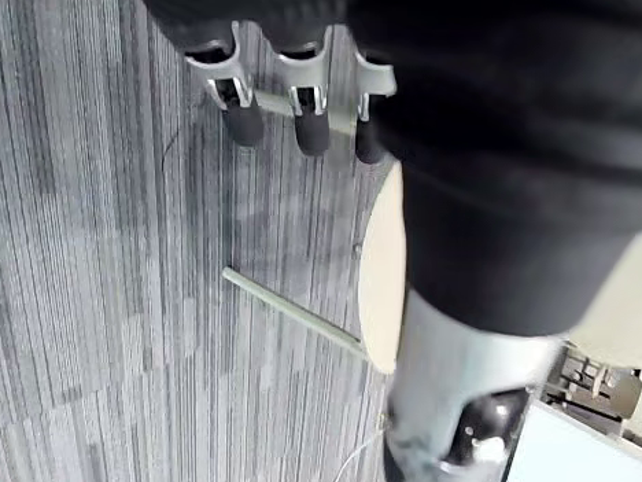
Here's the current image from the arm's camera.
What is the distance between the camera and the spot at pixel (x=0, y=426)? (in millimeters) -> 700
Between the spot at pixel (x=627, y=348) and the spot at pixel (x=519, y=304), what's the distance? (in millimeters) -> 778
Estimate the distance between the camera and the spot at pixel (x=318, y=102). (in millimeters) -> 153
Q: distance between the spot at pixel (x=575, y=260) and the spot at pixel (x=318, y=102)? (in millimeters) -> 114
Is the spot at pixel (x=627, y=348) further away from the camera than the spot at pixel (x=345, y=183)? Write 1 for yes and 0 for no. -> 0
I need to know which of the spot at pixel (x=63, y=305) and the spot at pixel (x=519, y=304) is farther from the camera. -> spot at pixel (x=63, y=305)
